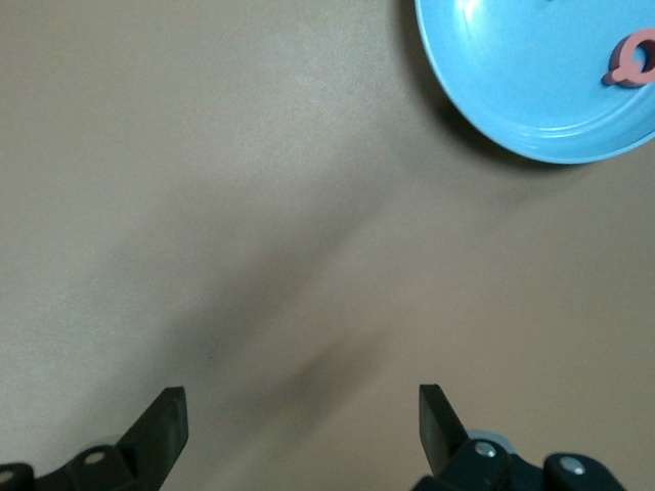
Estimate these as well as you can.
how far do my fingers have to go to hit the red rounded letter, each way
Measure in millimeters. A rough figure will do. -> right 195, up 164 and forward 92
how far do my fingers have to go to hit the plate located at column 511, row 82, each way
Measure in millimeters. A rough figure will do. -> right 122, up 151 and forward 93
